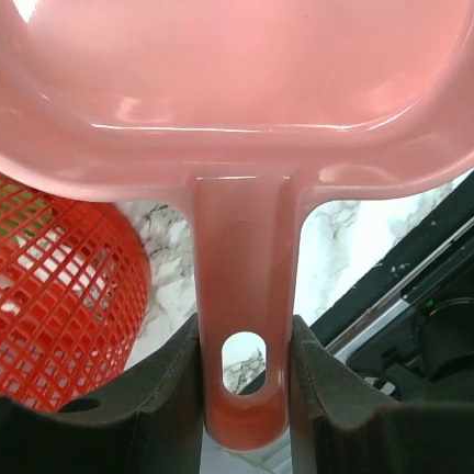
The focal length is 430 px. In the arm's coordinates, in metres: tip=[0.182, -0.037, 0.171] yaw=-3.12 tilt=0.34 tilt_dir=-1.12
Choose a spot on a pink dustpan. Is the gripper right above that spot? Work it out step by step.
Pink dustpan: pixel (238, 112)
Going straight down, the gripper lands at: (248, 322)
Error right in the picture ≈ -0.004 m
Error up in the picture ≈ 0.067 m
Picture right, in the arm's axes = (cos(yaw), sin(yaw)) = (cos(-3.12), sin(-3.12)) = (-1.000, -0.022)
Picture up, in the arm's axes = (-sin(yaw), cos(yaw)) = (0.022, -1.000)
Move = error right × picture right + error up × picture up = -0.004 × (-1.000, -0.022) + 0.067 × (0.022, -1.000) = (0.005, -0.067) m
Goal = tip + move = (0.182, -0.037) + (0.005, -0.067) = (0.187, -0.104) m
Length of the move = √(0.005² + (-0.067)²) = 0.067 m
Lined up (within 0.02 m)? 0.067 ≥ 0.02, so no
